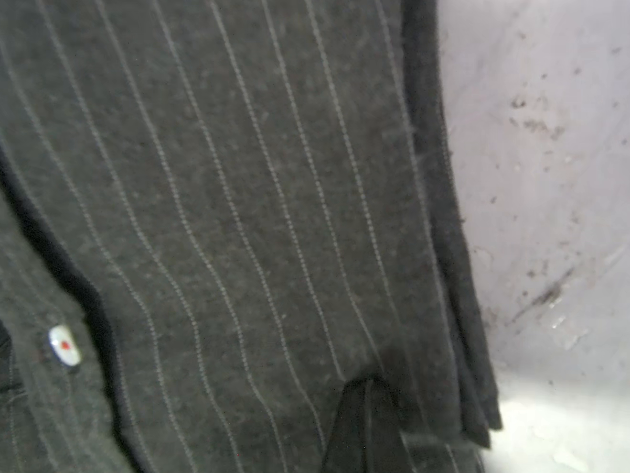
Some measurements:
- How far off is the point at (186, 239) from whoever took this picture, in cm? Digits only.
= 8.9
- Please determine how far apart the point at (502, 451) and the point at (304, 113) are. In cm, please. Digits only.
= 11.6
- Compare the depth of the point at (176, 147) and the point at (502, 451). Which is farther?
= point at (502, 451)
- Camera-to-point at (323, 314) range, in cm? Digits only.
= 9.9
